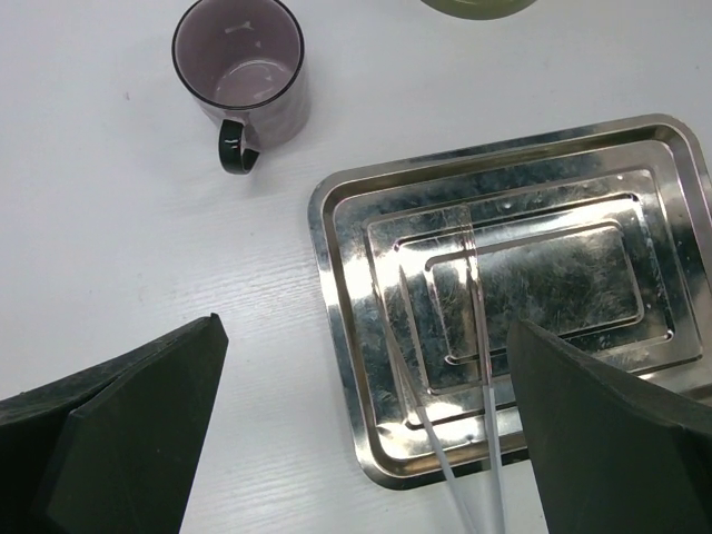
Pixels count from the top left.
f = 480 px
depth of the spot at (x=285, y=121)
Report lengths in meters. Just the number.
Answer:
0.371
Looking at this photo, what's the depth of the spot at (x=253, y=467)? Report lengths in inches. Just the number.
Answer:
15.0
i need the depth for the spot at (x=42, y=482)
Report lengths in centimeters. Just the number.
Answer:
7.3
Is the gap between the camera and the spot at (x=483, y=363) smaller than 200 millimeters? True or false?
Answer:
False
